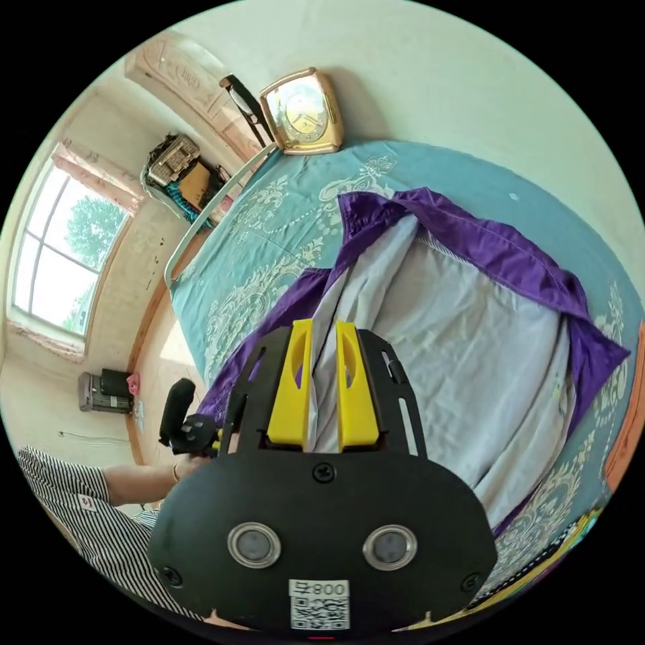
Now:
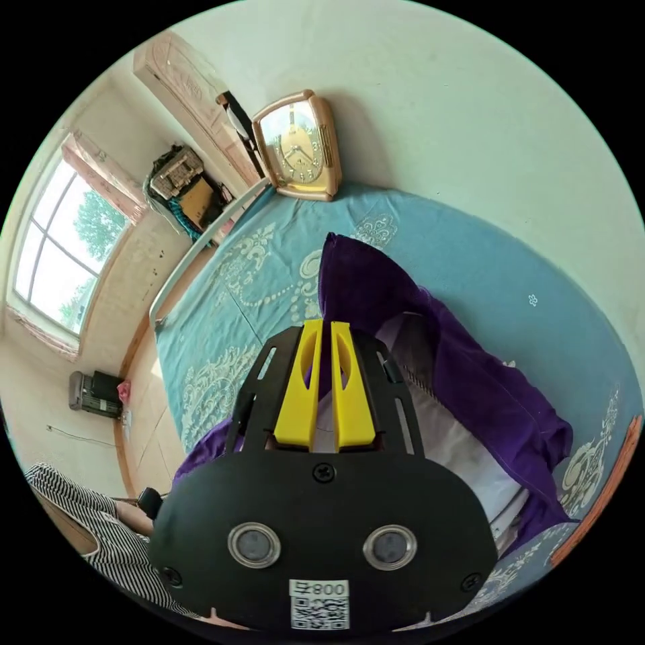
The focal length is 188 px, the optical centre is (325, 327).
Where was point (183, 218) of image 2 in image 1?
[182, 202]
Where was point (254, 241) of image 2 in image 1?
[270, 190]
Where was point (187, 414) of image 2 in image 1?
[211, 346]
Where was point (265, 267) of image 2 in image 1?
[284, 203]
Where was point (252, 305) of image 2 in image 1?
[277, 231]
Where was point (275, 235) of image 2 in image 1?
[289, 181]
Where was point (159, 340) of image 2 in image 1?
[175, 296]
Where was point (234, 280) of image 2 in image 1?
[254, 221]
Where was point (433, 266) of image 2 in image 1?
[429, 179]
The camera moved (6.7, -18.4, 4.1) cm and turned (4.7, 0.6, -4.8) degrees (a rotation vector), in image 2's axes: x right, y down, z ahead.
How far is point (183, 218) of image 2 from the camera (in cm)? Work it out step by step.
In image 1: (182, 202)
Lens distortion: too large to triangulate
Depth ≈ 135.5 cm
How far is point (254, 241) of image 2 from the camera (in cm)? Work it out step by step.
In image 1: (270, 190)
Lens distortion: too large to triangulate
Depth ≈ 56.4 cm
